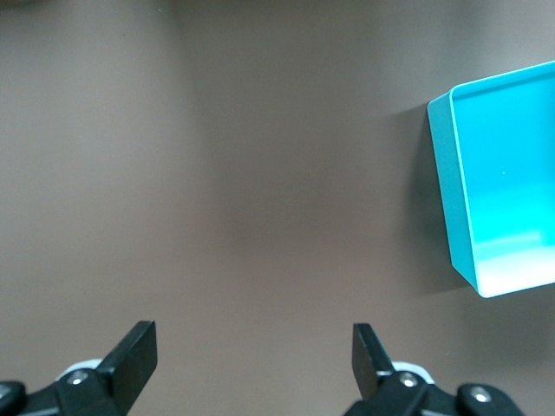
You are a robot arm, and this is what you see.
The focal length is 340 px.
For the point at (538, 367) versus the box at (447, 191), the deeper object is the point at (538, 367).
